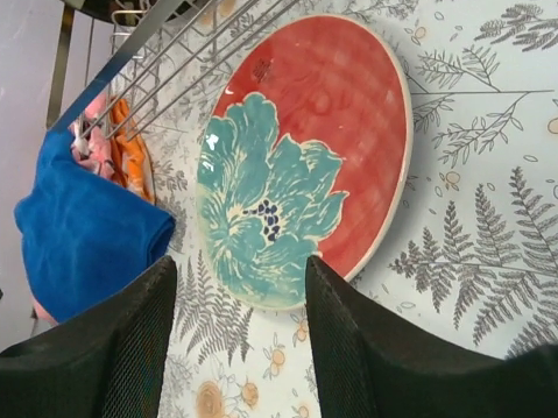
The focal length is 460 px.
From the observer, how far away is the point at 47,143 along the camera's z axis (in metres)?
0.585

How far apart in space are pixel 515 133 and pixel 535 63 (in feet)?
0.121

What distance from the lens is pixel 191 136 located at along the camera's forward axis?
1.598 feet

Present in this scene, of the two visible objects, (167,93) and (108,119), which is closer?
(167,93)

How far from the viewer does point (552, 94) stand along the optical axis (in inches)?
9.24

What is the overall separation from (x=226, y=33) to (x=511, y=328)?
0.378m

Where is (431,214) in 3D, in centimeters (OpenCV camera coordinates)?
(8.8, 0.3, 27.2)

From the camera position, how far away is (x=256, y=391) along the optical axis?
0.353m

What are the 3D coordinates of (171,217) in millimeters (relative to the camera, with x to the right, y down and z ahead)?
(-113, 9, 476)

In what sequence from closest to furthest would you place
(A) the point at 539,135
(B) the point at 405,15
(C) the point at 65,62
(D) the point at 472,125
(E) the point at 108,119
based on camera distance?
(A) the point at 539,135, (D) the point at 472,125, (B) the point at 405,15, (C) the point at 65,62, (E) the point at 108,119

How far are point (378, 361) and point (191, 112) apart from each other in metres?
0.458

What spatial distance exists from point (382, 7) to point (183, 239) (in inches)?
11.06

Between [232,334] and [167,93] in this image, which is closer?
[232,334]

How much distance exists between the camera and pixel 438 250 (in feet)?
0.868

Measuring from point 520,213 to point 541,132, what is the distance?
4.2 centimetres

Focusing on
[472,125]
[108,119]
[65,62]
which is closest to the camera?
[472,125]

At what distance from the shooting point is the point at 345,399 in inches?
3.56

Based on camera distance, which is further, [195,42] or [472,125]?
[195,42]

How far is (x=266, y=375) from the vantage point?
0.348 meters

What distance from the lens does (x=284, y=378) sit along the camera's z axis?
0.334m

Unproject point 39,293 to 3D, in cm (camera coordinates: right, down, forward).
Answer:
(-29.1, 10.3, 53.3)

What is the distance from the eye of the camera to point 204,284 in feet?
1.400

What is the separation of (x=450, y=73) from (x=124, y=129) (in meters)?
0.449
